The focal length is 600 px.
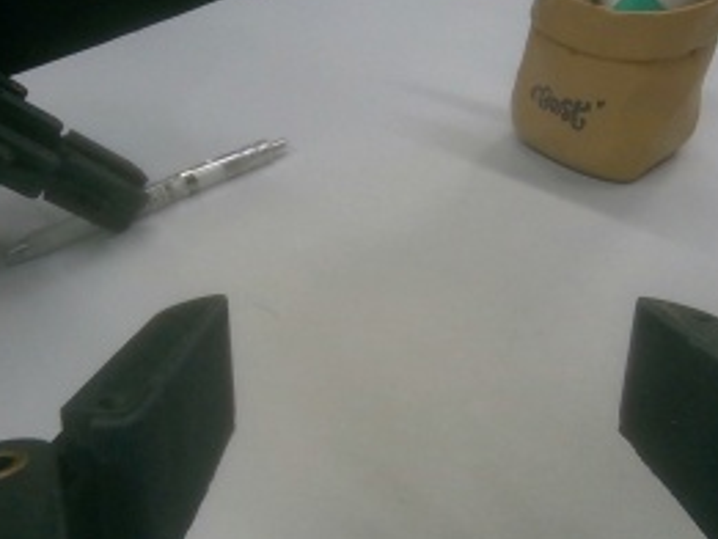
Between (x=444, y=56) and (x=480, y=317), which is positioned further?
(x=444, y=56)

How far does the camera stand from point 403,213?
0.276 meters

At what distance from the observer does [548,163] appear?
0.294 m

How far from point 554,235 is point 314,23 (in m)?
0.300

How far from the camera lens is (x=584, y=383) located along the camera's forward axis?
0.638 ft

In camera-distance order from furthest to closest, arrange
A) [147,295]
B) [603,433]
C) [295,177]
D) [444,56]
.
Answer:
[444,56] > [295,177] > [147,295] > [603,433]

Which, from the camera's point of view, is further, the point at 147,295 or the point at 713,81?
the point at 713,81

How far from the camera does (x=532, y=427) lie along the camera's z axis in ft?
0.605

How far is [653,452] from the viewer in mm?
90

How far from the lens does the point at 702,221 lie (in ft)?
0.816

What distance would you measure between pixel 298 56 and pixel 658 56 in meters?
0.256

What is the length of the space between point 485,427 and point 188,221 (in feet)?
0.573

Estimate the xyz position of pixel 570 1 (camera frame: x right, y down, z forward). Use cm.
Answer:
(8.5, -10.8, 24.1)

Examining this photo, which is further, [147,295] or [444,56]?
[444,56]

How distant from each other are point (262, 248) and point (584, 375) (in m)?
0.144

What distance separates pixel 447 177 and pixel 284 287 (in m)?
0.102

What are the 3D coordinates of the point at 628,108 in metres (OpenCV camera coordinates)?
(0.113, -0.067, 0.248)

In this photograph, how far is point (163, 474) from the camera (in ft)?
0.231

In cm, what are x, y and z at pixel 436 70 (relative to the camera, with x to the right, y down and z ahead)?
(4.9, -12.7, 38.4)

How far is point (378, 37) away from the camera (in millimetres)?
434

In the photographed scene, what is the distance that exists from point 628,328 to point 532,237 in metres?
0.059

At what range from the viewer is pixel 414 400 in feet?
0.649

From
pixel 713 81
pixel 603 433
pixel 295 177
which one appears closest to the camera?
pixel 603 433
